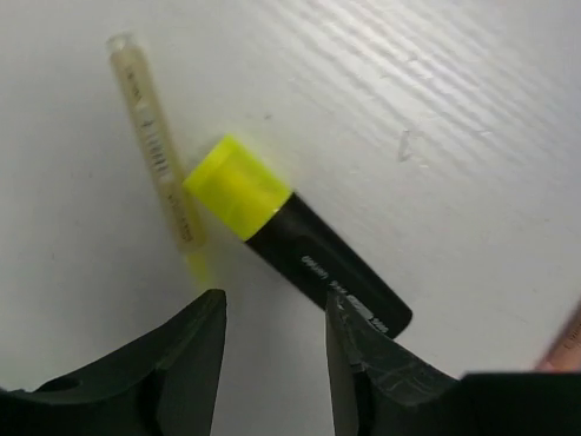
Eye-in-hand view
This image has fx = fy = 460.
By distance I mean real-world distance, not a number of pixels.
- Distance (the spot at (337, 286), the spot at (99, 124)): 10.9 cm.
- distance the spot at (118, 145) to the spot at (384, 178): 10.4 cm.
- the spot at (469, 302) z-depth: 19.6 cm.
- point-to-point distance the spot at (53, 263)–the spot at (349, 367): 14.8 cm.
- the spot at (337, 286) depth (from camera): 17.7 cm.
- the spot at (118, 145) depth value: 17.8 cm.
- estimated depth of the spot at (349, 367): 8.6 cm.
